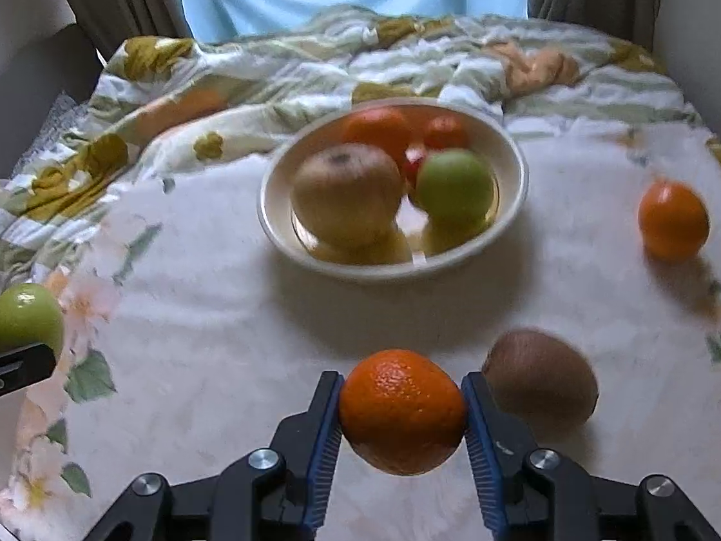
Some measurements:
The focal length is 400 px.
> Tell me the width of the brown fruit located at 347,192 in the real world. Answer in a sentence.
The brown fruit located at 347,192 is roughly 0.07 meters across.
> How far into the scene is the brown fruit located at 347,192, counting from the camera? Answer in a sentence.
The camera's distance to the brown fruit located at 347,192 comes out to 0.23 meters.
